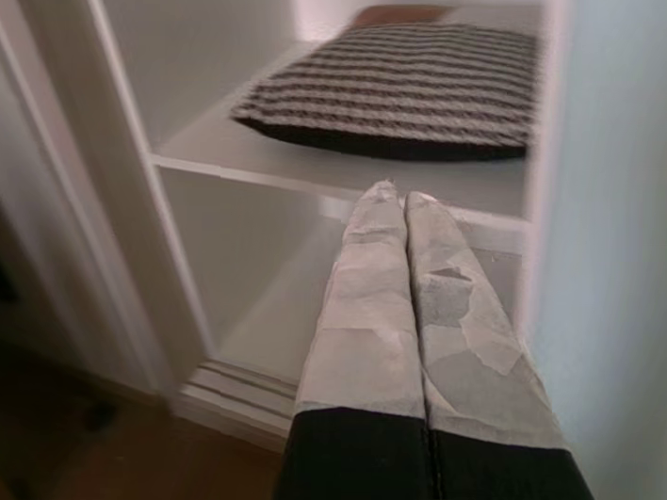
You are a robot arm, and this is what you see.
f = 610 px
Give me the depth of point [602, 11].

I'd estimate 44.3 cm.

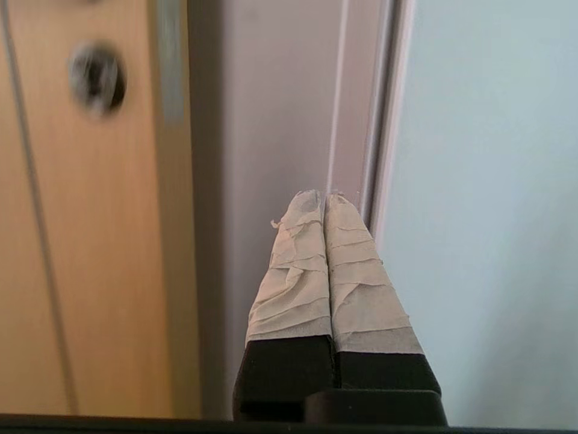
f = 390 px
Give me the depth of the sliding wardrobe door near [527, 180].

I'd estimate 51.8 cm.

